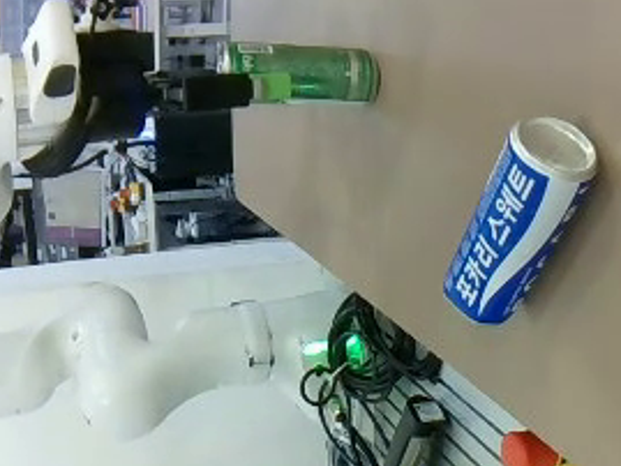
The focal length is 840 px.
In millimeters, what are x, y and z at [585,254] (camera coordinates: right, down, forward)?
(161, 10, 472)

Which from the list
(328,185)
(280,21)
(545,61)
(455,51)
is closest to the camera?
(545,61)

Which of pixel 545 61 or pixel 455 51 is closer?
pixel 545 61

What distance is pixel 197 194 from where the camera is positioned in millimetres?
4408

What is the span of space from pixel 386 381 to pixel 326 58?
18.43 inches

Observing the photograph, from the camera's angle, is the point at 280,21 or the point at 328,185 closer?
the point at 328,185

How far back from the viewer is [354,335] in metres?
1.098

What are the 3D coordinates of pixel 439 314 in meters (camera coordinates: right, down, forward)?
(0.103, 0.065, 0.659)

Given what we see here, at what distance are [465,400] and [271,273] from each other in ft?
4.807

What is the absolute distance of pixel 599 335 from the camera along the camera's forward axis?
46.2cm

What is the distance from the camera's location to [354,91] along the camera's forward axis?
0.744 meters

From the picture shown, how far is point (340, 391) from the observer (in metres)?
1.121

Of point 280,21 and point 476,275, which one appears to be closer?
point 476,275

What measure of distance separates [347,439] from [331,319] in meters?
0.175

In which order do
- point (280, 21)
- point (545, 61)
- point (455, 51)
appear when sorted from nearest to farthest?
point (545, 61) → point (455, 51) → point (280, 21)

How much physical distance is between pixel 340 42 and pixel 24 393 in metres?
0.586

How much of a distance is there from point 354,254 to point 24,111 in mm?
360

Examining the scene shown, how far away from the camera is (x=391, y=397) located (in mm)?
1068

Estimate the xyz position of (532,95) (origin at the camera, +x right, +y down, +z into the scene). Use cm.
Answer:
(13.8, -9.0, 51.4)

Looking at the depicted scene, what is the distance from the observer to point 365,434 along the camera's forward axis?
44.01 inches

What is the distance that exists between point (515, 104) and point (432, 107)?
0.404 feet

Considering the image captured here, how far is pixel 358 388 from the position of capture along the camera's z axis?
1.076 m

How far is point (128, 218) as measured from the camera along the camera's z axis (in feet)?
11.630
